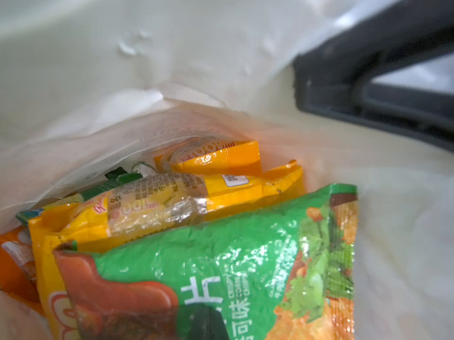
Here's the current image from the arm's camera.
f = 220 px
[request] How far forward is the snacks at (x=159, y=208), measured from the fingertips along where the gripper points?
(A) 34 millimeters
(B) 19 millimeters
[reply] A
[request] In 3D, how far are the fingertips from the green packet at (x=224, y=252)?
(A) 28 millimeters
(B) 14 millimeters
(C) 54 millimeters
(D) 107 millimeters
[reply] A
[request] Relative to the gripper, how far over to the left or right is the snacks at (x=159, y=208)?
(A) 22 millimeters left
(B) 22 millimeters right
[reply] A
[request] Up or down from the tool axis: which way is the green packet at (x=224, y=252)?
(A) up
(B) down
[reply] A
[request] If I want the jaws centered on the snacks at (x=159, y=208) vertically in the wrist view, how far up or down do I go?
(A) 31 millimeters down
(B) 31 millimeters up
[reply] B
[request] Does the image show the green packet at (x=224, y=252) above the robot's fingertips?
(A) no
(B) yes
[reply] B
